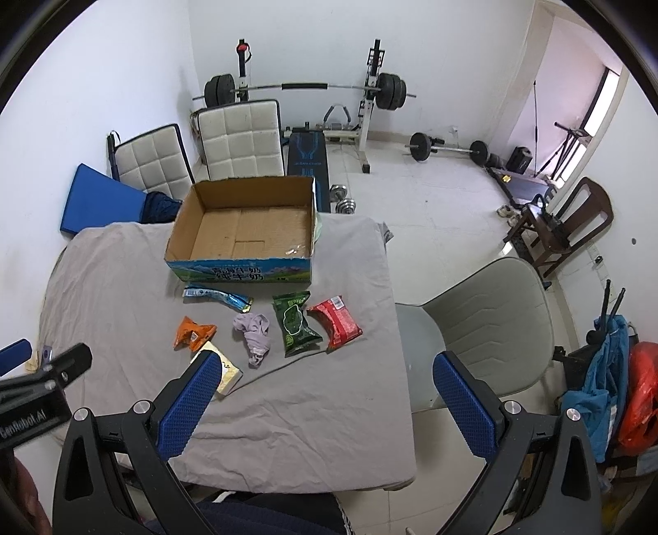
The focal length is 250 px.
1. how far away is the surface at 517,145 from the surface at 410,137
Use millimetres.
~1345 millimetres
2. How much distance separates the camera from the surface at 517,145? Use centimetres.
~196.5 centimetres
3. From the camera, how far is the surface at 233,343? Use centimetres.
~47.8 centimetres
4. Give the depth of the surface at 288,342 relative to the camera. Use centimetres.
~48.6 centimetres
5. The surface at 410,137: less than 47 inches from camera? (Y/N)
N
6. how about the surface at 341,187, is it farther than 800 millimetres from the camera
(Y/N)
Y
